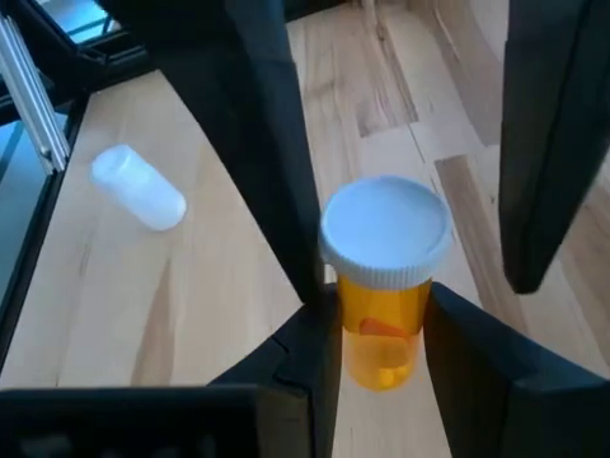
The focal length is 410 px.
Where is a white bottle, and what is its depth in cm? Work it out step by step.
Location: (130, 180)
Endpoints: (99, 153), (178, 222)
Apparent size = sqrt((178 - 99)^2 + (222 - 153)^2) = 105 px
Real size ≈ 6.7 cm
Distance from the camera = focal length * real size / apparent size = 410 * 6.7 / 105 = 26.2 cm
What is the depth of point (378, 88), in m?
0.318
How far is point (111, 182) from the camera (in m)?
0.257
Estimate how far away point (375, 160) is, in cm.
28.2
